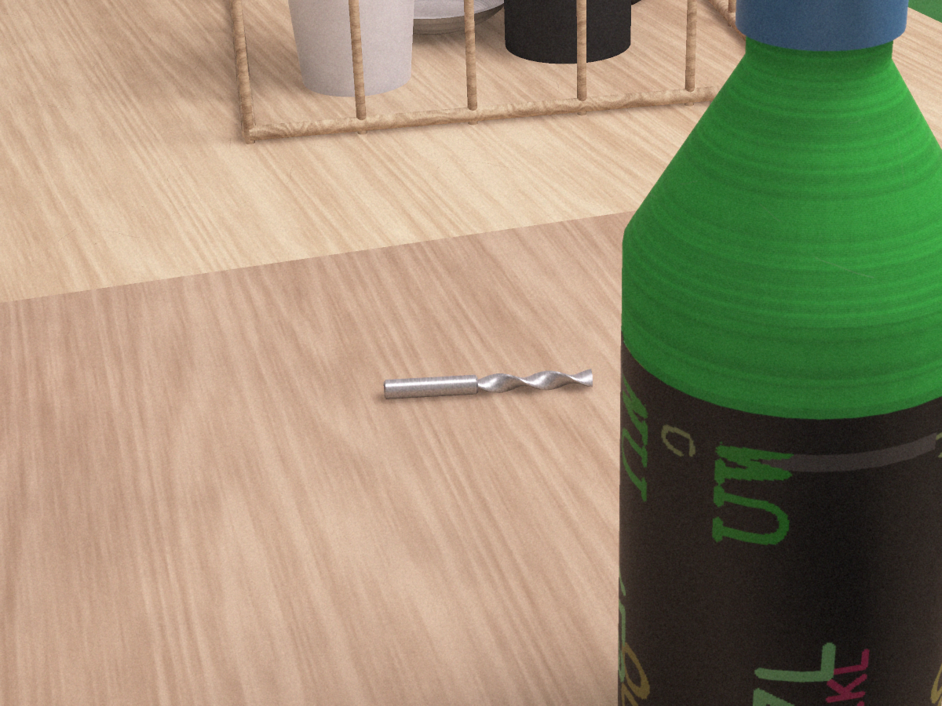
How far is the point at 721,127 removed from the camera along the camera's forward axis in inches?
12.38

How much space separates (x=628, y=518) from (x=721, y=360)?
54mm

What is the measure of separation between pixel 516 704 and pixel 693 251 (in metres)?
0.146

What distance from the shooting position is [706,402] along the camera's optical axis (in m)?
0.318

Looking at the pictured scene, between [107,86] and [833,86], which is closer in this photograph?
[833,86]

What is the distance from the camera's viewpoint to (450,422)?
1.734 feet

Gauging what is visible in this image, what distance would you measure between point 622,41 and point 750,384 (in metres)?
0.528

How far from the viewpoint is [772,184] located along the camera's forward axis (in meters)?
0.305

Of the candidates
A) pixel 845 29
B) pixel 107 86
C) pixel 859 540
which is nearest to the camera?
pixel 845 29

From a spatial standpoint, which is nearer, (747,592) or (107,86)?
(747,592)

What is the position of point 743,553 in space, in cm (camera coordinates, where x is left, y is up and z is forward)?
(-5.1, -3.8, 32.8)

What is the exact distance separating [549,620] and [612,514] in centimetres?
5.0

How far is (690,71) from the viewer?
0.748m

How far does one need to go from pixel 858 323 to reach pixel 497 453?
0.725 feet

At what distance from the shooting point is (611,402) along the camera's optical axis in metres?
0.536

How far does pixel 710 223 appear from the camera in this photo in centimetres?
31.1

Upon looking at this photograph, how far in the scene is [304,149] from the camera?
0.727 metres

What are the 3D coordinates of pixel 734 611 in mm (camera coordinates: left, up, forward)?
(-51, -50, 336)

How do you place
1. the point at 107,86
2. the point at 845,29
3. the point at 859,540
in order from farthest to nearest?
the point at 107,86 > the point at 859,540 > the point at 845,29

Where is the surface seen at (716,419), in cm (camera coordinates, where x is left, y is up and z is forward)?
(-4.5, -1.2, 31.8)

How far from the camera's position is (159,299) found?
608 mm

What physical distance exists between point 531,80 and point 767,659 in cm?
48.9
